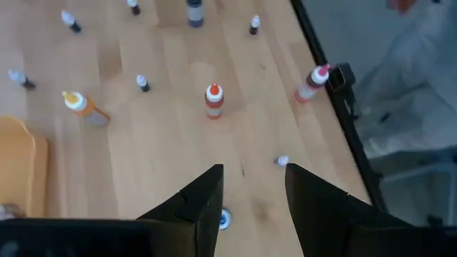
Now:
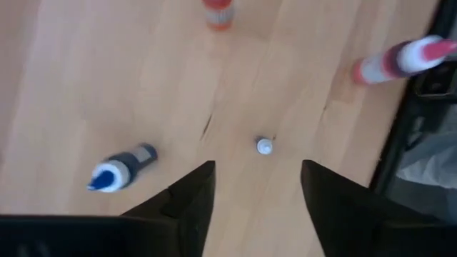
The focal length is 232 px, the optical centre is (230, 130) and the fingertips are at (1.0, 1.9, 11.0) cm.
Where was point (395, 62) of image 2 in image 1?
[313, 82]
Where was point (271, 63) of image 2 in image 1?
[255, 118]
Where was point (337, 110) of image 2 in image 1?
[304, 121]
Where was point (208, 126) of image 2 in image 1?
[244, 169]
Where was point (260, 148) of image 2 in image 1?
[281, 160]
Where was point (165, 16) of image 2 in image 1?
[185, 126]
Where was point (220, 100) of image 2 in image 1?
[241, 152]
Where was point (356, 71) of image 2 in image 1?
[298, 96]
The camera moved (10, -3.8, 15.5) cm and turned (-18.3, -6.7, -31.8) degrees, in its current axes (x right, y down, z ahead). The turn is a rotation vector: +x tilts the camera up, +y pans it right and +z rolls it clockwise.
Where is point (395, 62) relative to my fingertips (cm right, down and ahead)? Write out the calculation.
In image 1: (313, 82)
Lens distortion: small
Without the rotation = (313, 82) rotated by (18.3, 6.7, 31.8) degrees = (390, 66)
Shift in x = 390 - 395 = -5 px, too small to triangulate
Depth ≈ 22.3 cm
Right of the camera ≈ 16.1 cm
Down from the camera ≈ -6.7 cm
From the fingertips = (right, down, depth) - fingertips = (16.1, -6.7, 22.3) - (1.0, 1.9, 11.0) = (15.1, -8.6, 11.3) cm
Is that point where the fingertips would close? no
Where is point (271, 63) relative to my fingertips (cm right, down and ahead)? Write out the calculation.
In image 1: (255, 118)
Lens distortion: small
Without the rotation = (255, 118) rotated by (18.3, 6.7, 31.8) degrees = (308, 67)
Shift in x = 308 - 271 = 37 px
Pixels from centre = 308 - 230 = 78 px
Depth = (focal length × move right - pixels from centre × move ahead) / shift = (232 × 10 - 78 × 15.5) / 37 = (2320 - 1209) / 37 = 1111 / 37 = 30.0 cm
Right of the camera = (x - centre x) × depth / focal length = (271 - 230) × 30.0 / 232 = 5.3 cm
Down from the camera = (y - centre y) × depth / focal length = (63 - 130) × 30.0 / 232 = -8.7 cm
From the fingertips = (right, down, depth) - fingertips = (5.3, -8.7, 30.0) - (1.0, 1.9, 11.0) = (4.3, -10.6, 19.0) cm
Is that point where the fingertips would close? no
